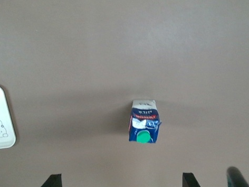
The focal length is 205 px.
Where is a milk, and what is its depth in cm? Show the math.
Pixel: (144, 121)
Endpoints: (129, 120), (160, 122)
Size in pixels = √((160 - 129)² + (122 - 120)²) = 31 px
Actual size ≈ 7.6 cm
Distance from the camera = focal length × actual size / size in pixels = 205 × 7.6 / 31 = 50.3 cm
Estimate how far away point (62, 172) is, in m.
0.73
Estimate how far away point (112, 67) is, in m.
0.66
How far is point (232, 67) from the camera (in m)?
0.66
